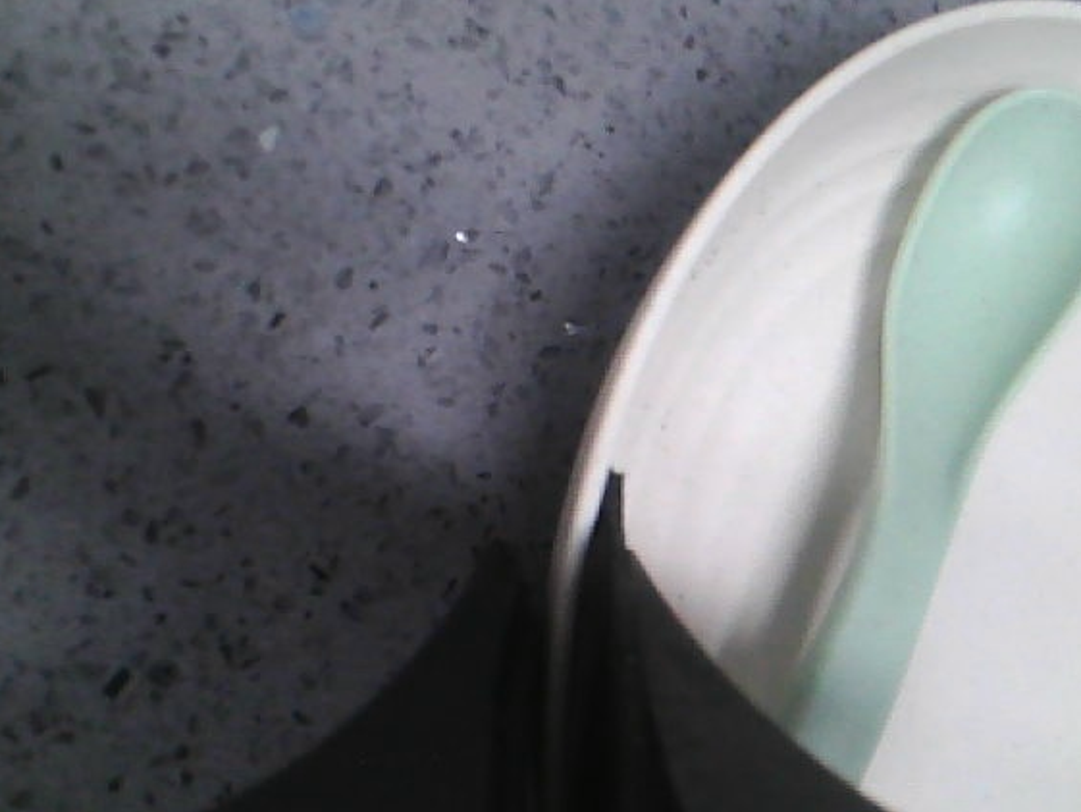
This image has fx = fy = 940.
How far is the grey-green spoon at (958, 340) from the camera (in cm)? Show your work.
Real size ≈ 12.6 cm
Endpoints: (786, 713), (1072, 95)
Size in pixels = √((1072 − 786)² + (713 − 95)²) = 681 px
Depth = focal length × real size / size in pixels = 940 × 12.6 / 681 = 17.4 cm
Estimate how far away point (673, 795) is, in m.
0.068
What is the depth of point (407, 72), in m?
0.143
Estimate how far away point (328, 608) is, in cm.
13.0
